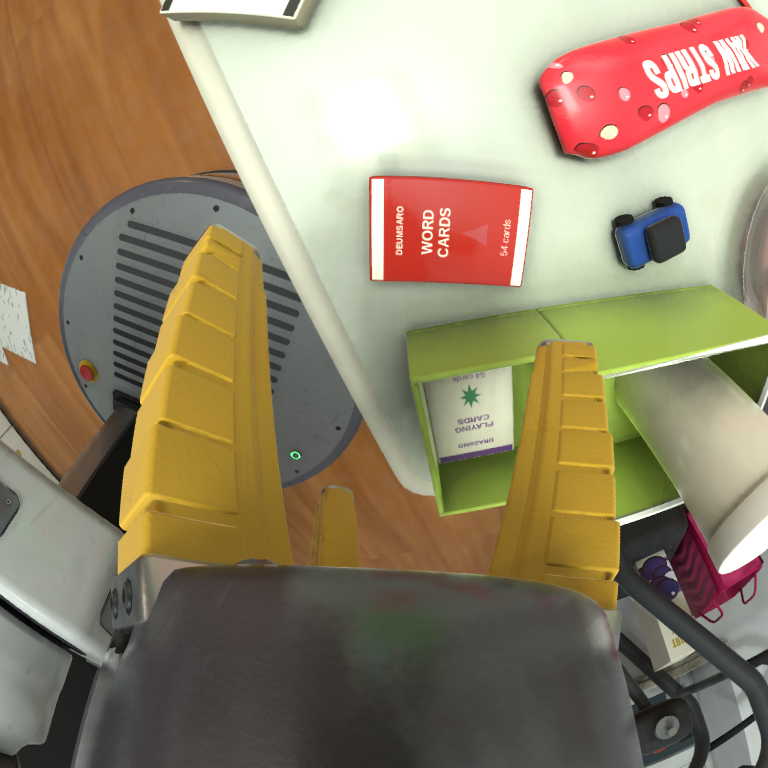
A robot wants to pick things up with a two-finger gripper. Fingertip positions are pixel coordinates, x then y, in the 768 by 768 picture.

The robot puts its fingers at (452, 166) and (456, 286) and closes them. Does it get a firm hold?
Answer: Yes

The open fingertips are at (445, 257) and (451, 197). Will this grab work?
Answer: No

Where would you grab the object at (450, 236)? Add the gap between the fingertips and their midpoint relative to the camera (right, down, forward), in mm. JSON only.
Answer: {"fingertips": [[444, 291], [451, 160]], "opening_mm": 80, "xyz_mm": [38, -91, 197]}

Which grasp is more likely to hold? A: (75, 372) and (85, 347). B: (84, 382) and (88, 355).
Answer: B

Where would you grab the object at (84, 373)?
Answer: [[74, 357], [101, 385]]

